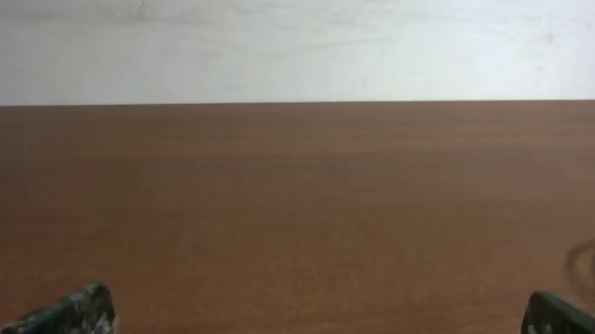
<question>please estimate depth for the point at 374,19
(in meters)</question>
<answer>0.568 meters, roughly.</answer>
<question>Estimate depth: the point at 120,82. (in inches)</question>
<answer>The depth is 23.8 inches.</answer>
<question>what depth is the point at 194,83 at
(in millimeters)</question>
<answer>608 millimeters.</answer>
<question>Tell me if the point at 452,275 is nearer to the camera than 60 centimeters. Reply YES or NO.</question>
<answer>YES</answer>
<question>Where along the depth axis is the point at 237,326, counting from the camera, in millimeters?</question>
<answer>Around 296 millimeters.</answer>
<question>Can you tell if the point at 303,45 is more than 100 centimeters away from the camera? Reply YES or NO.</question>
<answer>NO</answer>
